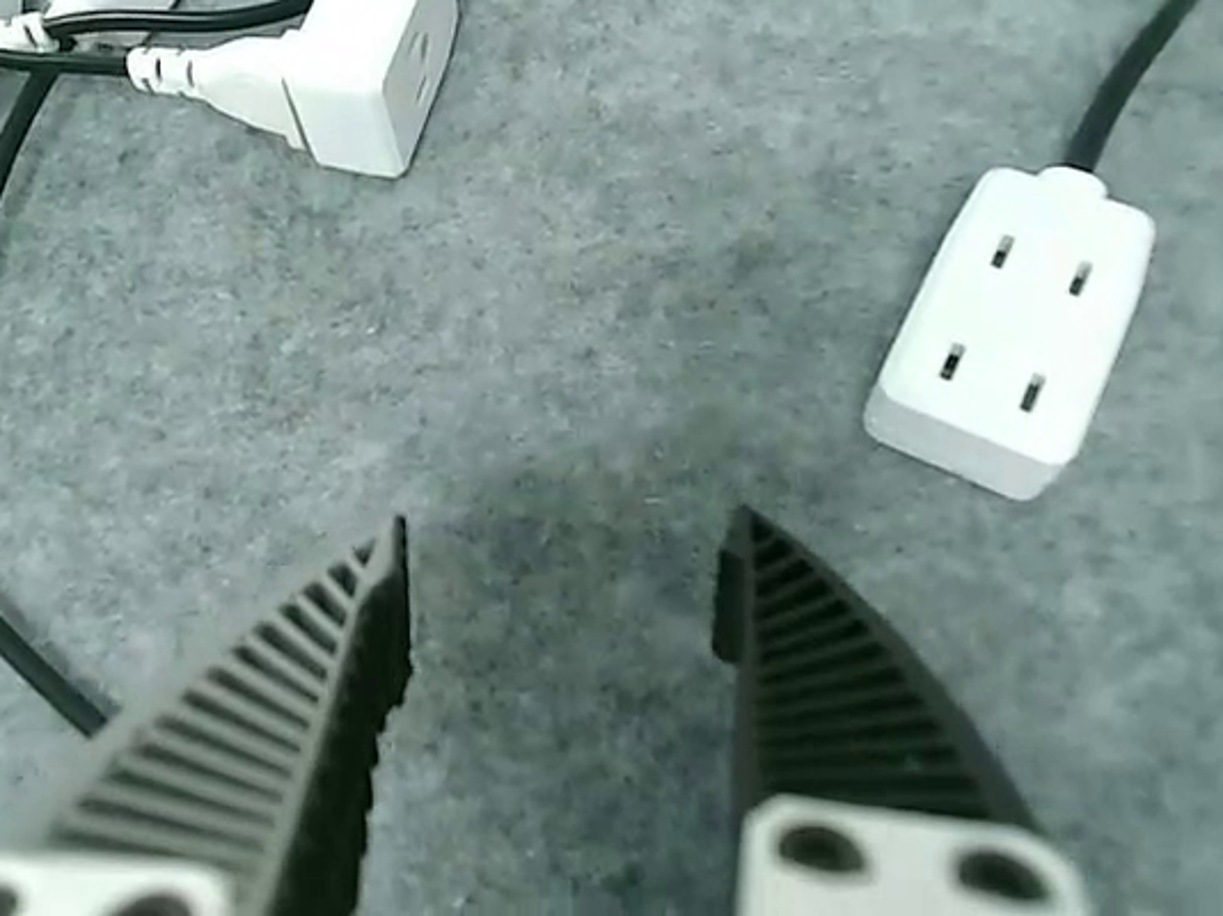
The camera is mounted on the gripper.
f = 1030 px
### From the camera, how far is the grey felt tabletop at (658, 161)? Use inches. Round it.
8 in

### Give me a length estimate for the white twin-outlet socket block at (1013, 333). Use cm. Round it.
6 cm

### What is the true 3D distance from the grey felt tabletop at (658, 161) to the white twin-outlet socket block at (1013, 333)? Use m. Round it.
0.08 m

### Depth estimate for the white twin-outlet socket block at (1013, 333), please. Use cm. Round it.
16 cm

